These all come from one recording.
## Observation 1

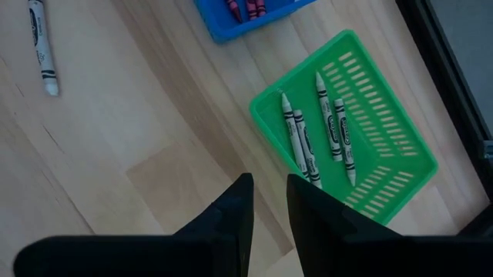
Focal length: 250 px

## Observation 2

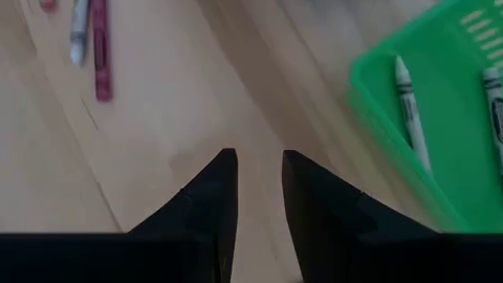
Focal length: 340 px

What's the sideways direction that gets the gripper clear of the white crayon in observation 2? Left.
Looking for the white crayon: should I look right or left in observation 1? Left.
